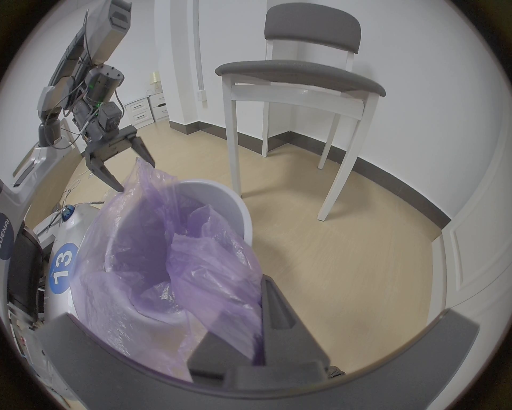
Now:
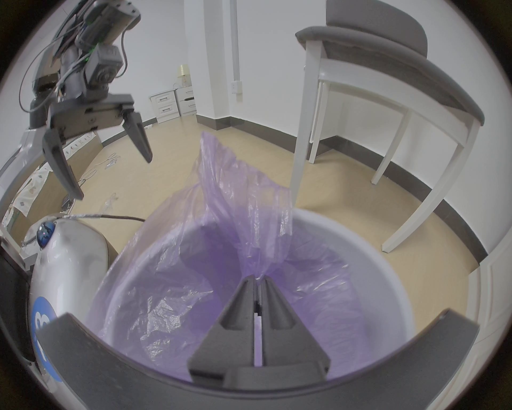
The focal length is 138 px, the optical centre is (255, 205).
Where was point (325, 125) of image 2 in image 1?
[273, 124]
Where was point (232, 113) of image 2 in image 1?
[199, 118]
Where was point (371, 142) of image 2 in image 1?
[318, 133]
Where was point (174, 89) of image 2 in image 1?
[147, 96]
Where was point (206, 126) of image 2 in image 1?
[178, 131]
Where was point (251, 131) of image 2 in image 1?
[216, 134]
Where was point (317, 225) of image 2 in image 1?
[207, 185]
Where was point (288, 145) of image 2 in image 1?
[246, 144]
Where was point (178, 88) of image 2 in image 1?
[151, 94]
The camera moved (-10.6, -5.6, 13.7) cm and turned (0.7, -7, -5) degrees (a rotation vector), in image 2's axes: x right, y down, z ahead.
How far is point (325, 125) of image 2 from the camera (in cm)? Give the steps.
Same point in image 1: (273, 124)
Lens distortion: too large to triangulate
Estimated depth ~ 58.7 cm
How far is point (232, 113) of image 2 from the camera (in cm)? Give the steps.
Same point in image 1: (199, 118)
Lens distortion: too large to triangulate
Estimated depth ~ 99.6 cm
